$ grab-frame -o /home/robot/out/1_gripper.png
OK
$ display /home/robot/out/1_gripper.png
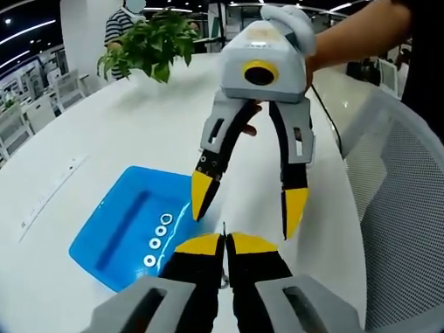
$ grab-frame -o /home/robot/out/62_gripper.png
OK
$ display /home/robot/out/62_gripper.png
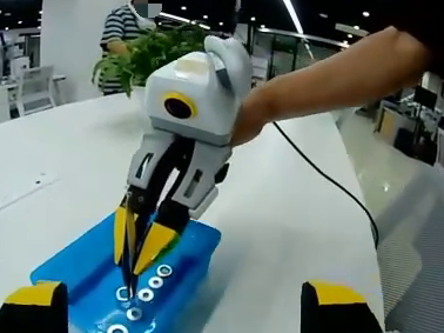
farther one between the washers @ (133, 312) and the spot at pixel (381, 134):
spot at pixel (381, 134)
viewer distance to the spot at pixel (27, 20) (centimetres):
336.4
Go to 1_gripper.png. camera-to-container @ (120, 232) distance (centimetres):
22.7
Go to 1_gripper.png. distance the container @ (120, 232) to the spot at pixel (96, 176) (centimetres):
16.6
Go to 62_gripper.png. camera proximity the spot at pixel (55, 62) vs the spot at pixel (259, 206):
spot at pixel (259, 206)
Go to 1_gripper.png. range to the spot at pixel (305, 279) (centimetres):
5.7
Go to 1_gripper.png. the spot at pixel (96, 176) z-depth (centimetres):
32.2
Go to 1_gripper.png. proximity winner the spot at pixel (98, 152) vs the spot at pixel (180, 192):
spot at pixel (180, 192)
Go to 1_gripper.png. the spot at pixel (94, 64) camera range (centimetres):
203.7
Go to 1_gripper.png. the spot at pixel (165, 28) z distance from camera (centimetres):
49.9
